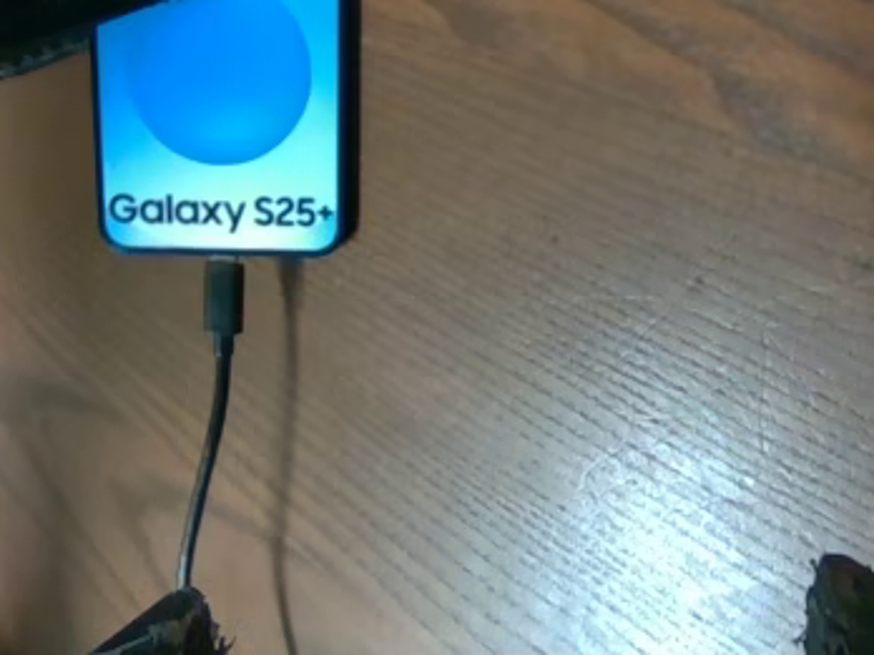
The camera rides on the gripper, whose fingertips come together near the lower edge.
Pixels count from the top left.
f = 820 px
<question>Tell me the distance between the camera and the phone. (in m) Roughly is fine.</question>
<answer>0.25</answer>
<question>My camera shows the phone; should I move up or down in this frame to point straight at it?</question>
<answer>up</answer>
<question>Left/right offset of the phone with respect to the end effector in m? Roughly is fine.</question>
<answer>left: 0.08</answer>
